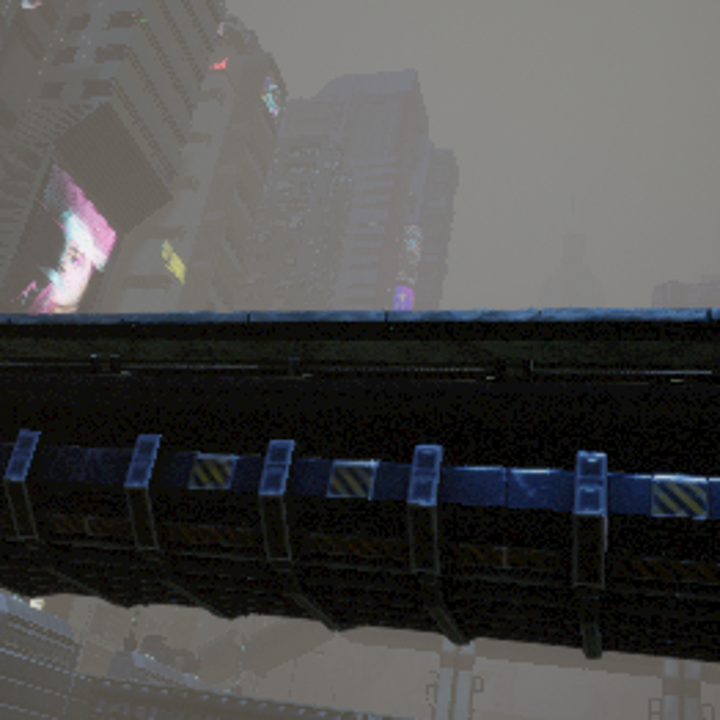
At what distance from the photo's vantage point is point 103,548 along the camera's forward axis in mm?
8580

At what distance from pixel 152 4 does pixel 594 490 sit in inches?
2403

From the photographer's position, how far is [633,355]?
7429 millimetres

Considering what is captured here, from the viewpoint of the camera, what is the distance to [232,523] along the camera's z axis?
8.23 m

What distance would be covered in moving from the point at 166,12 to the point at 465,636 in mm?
61180

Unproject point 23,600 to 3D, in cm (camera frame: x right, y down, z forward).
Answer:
(-1473, 1057, 3749)

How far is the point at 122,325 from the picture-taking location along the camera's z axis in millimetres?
8308

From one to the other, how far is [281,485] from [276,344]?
1360mm

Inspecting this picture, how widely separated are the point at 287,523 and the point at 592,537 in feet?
8.44

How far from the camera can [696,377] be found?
7.08 meters

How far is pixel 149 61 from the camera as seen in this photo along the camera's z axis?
59.6 metres

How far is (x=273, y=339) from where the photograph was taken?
8.06 m

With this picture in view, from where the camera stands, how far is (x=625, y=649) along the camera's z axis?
854cm

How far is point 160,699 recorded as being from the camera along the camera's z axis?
123ft

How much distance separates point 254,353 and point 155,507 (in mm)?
1717

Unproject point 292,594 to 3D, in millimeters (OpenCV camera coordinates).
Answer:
(-645, 2226, 8129)

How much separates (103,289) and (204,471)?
5414 centimetres

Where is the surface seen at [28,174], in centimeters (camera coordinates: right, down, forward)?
(-2001, -1100, 5325)
